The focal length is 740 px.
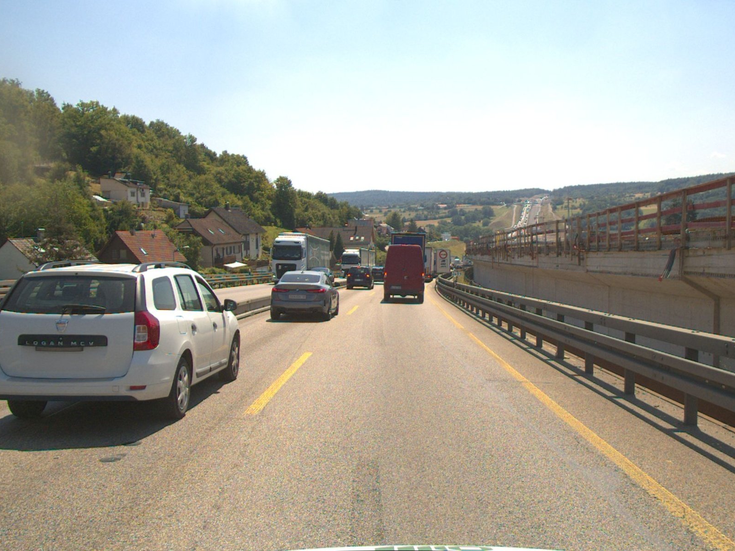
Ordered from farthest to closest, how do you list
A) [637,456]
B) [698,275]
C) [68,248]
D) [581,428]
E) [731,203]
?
1. [68,248]
2. [698,275]
3. [731,203]
4. [581,428]
5. [637,456]

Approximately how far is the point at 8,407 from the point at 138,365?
1.07 meters

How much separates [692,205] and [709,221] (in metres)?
0.62

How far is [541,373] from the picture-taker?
37.5 feet

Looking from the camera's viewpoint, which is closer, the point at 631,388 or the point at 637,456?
the point at 637,456

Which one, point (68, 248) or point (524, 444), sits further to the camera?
point (68, 248)

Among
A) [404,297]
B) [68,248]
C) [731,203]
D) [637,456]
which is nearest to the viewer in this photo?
[637,456]

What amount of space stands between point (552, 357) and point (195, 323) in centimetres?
772

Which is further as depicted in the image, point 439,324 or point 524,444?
point 439,324

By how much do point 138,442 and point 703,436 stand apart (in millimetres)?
5288

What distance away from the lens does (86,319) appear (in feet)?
20.6

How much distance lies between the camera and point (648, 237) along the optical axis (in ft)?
78.9

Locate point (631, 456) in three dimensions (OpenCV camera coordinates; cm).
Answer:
(226, 148, 628)

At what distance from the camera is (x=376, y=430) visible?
281 inches

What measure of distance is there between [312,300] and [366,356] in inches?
320

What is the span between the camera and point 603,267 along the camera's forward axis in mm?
28627

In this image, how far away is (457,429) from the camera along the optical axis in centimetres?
730

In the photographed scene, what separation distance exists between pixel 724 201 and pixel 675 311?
6599mm

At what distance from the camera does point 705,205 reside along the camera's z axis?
19.5m

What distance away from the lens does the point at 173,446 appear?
21.4ft

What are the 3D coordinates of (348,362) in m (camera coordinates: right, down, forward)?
(-0.31, 1.38, 12.42)

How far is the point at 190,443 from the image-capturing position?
6551 mm

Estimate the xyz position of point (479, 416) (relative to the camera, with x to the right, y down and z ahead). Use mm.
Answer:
(1193, 1433, 7894)
